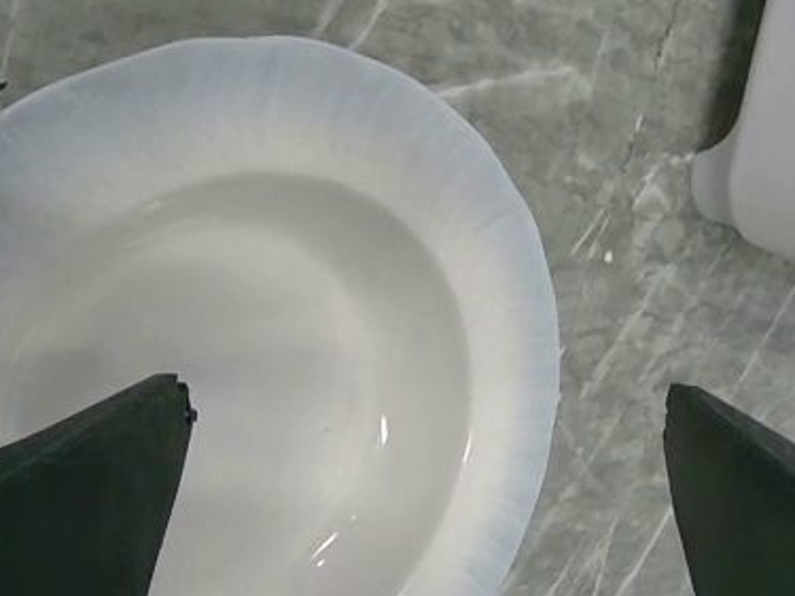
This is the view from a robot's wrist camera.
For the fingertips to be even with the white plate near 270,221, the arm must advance 3 inches.
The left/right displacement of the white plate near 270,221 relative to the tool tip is 2 inches left.
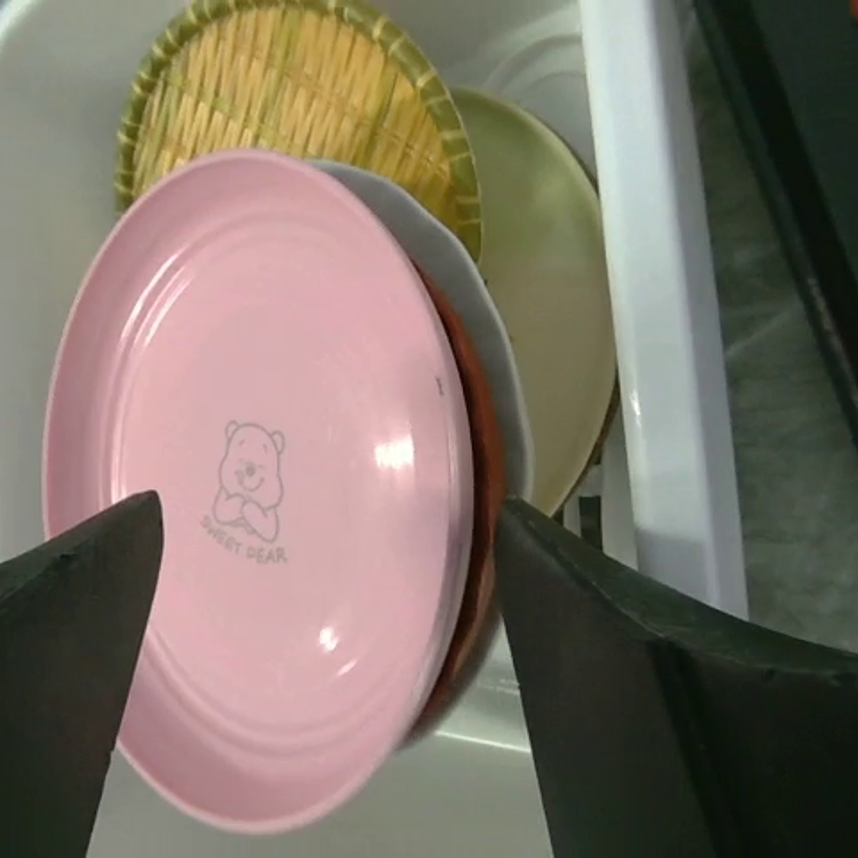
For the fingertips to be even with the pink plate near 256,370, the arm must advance 3 inches.
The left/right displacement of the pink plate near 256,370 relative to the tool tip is 1 inch left.
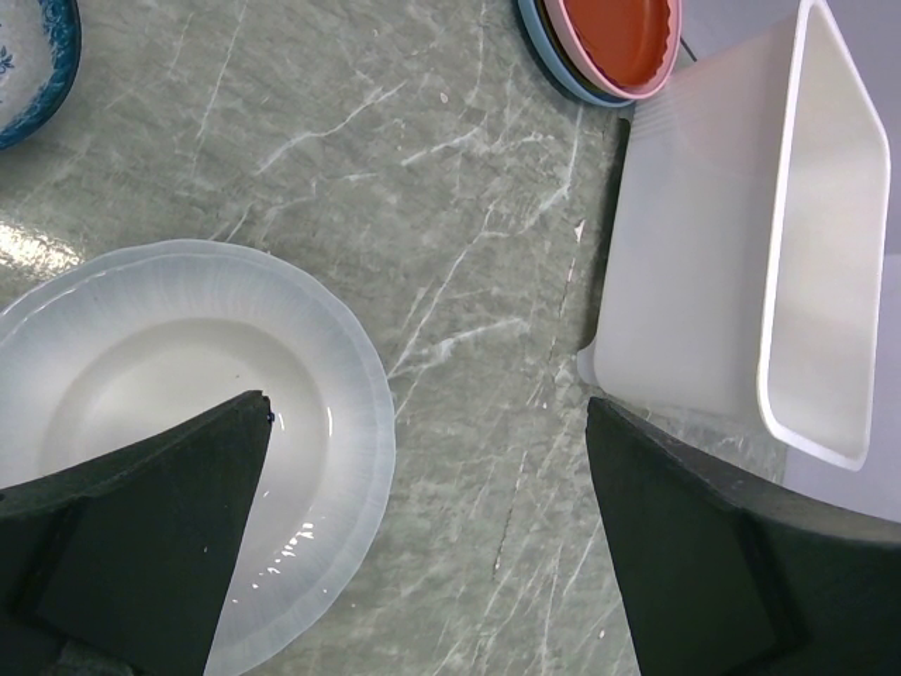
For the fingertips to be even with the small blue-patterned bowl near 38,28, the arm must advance 6 inches.
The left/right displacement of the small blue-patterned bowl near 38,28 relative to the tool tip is 6 inches left.
